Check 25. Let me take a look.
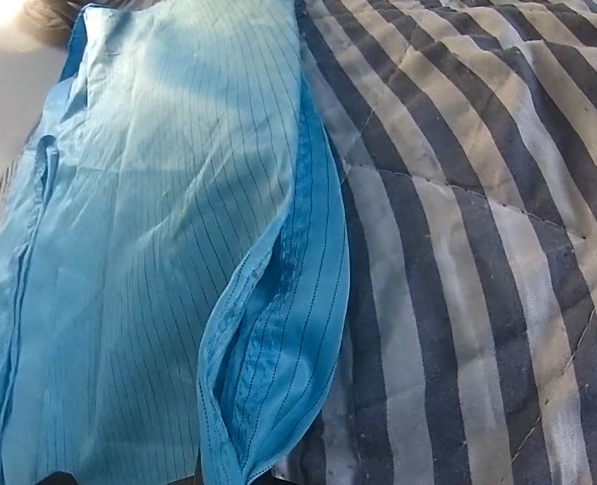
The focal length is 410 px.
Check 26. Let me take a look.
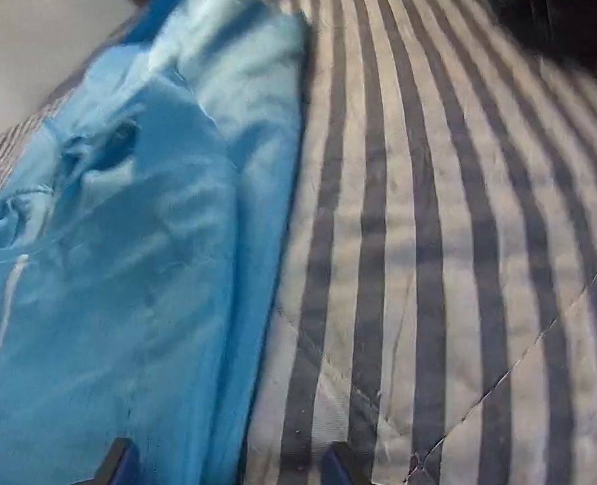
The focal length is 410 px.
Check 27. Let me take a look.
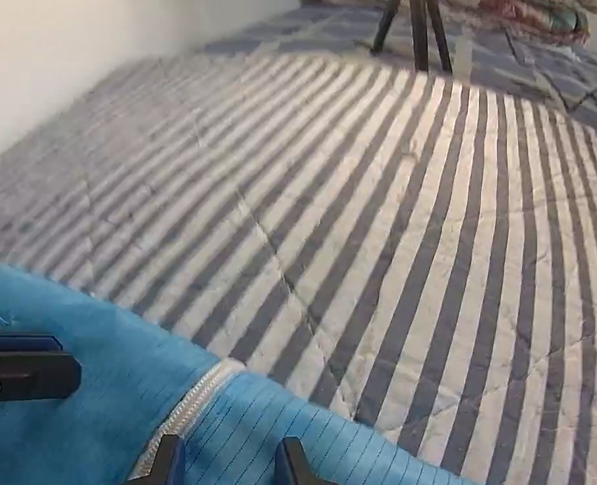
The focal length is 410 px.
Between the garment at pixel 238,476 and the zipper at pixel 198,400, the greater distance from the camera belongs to the zipper.
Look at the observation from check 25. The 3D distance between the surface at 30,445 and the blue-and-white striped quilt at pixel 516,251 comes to 11.6 inches.
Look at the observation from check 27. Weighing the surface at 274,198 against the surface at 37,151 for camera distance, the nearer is the surface at 274,198.
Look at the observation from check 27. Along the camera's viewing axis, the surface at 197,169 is 12.2 inches out.
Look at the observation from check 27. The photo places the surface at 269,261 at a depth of 9.3 inches.
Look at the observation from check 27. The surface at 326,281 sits 8.8 inches from the camera.
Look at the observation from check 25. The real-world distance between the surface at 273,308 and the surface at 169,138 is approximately 6.6 inches.
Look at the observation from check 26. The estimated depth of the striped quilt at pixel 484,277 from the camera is 5.4 inches.
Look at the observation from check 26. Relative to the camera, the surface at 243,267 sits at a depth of 6.3 inches.
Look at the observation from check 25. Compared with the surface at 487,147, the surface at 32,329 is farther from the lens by 5.1 inches.
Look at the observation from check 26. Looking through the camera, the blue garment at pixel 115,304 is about 6.4 inches away.
